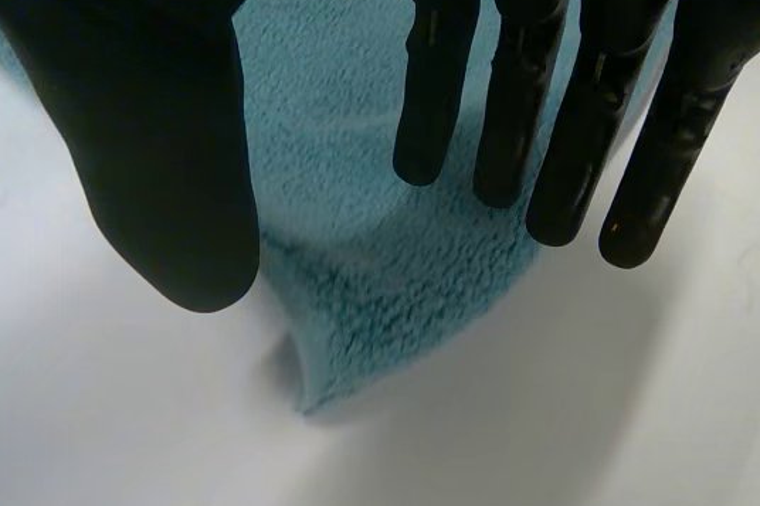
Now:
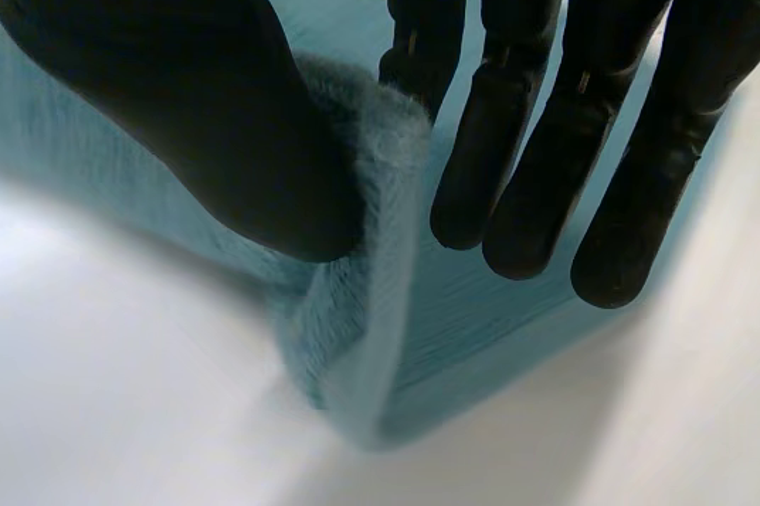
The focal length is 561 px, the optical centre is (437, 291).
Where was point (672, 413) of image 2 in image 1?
out of view
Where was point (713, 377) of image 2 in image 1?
out of view
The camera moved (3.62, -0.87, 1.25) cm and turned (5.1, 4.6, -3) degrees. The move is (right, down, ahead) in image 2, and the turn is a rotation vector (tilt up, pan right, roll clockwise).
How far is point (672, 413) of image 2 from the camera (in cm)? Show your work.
In image 1: out of view, so can't triangulate
Depth ~ 20.1 cm
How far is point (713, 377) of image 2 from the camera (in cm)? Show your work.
In image 1: out of view, so can't triangulate
Depth ~ 21.5 cm
